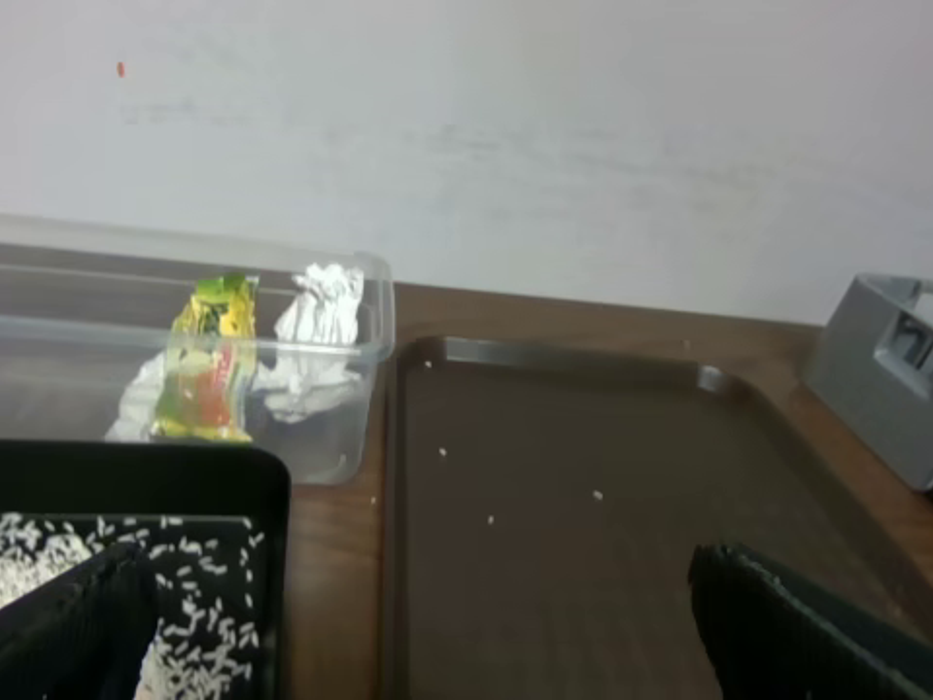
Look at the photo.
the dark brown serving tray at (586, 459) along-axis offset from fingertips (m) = 0.27
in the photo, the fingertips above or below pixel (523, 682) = above
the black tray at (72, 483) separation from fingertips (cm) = 28
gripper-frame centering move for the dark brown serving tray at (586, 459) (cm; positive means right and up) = +11, -18
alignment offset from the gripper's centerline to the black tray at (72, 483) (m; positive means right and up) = -0.17, -0.13
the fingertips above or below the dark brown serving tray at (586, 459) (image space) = below
